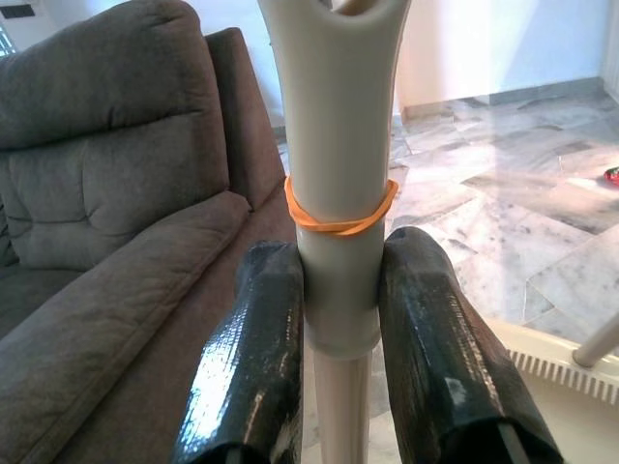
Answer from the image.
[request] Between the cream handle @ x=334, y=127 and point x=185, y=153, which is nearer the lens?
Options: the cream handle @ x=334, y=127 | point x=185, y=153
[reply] the cream handle @ x=334, y=127
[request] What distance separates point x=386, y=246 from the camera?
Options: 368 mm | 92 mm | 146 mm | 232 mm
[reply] 92 mm
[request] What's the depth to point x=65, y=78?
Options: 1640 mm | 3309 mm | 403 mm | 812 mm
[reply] 812 mm
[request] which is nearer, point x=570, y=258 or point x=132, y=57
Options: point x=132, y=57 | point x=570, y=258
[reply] point x=132, y=57
